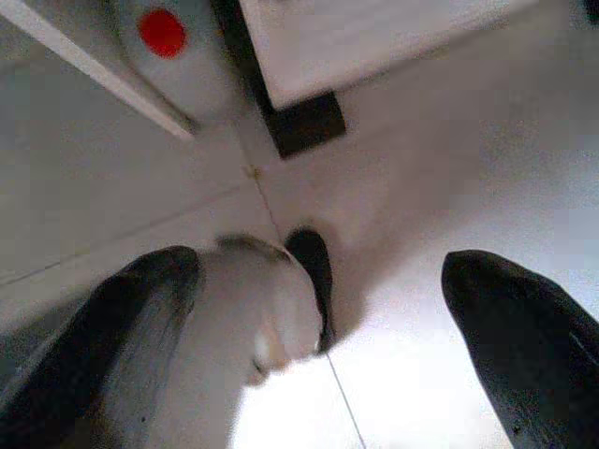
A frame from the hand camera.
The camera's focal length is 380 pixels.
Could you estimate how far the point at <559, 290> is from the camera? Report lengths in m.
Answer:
0.072 m.
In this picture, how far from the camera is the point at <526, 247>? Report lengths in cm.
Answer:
62.4 cm.
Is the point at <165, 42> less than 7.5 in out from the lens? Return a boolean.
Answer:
False
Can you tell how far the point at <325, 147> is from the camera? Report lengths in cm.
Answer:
60.1 cm.
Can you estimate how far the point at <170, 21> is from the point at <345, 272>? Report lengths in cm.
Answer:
41.8 cm.
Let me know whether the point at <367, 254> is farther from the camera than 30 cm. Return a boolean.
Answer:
True
